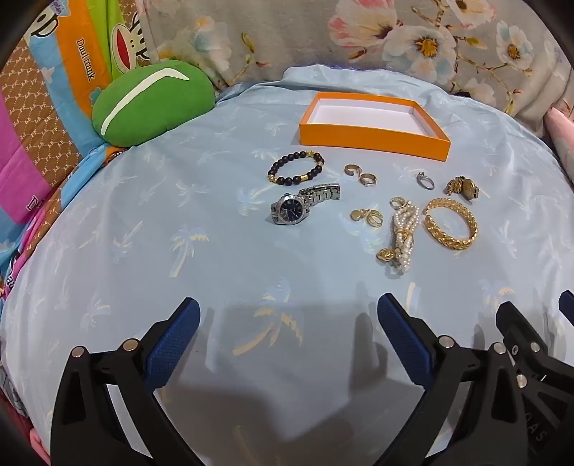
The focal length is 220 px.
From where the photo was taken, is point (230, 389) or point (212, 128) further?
point (212, 128)

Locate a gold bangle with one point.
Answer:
(451, 223)

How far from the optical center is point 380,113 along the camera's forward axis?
1.170ft

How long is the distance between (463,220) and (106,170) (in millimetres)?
627

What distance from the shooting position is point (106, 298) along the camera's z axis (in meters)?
0.142

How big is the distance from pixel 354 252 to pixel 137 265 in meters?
0.186

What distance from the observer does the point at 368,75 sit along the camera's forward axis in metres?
0.413

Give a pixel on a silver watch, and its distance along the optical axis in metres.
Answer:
(291, 212), 0.177 metres

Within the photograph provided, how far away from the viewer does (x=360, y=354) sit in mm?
105

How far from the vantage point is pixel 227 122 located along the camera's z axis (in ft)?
1.260

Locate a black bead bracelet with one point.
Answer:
(297, 167)

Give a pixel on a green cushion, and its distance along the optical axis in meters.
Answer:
(153,104), 0.402 meters

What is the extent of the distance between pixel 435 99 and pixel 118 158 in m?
0.745

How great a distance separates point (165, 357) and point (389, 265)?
5.69 inches

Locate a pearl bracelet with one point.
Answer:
(403,233)

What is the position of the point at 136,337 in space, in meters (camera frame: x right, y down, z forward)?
(-0.109, 0.076, 0.119)

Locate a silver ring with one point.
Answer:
[424,180]

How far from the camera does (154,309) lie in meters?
0.135

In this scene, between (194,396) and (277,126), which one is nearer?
(194,396)

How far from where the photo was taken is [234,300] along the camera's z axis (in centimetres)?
13.8

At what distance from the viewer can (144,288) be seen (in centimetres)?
14.8

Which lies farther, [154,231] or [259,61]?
[259,61]

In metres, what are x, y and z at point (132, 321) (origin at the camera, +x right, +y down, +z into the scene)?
(-0.118, 0.068, 0.128)
